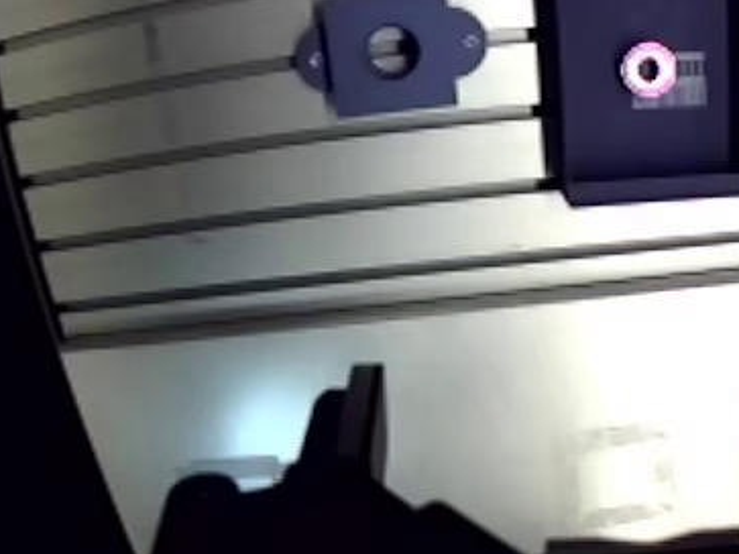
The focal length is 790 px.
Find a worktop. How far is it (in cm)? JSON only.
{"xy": [393, 337], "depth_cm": 54.1}
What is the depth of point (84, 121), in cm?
48.9
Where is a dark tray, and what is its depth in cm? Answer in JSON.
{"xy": [640, 159], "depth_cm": 49.9}
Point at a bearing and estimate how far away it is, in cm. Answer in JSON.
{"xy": [650, 68], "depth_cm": 47.5}
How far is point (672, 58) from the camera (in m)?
0.467
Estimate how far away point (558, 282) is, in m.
0.540
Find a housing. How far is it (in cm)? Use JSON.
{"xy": [343, 74], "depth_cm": 45.8}
